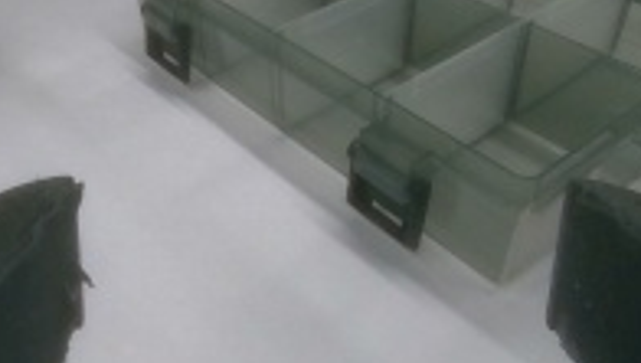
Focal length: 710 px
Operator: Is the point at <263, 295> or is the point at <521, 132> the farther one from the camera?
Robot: The point at <521, 132>
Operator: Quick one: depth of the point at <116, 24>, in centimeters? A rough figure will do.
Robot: 32 cm
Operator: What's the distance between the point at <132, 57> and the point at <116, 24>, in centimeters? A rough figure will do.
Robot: 3 cm
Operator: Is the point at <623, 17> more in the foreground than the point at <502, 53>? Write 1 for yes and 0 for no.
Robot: 0
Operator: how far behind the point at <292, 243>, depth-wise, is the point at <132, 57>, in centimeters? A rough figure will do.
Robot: 8 cm
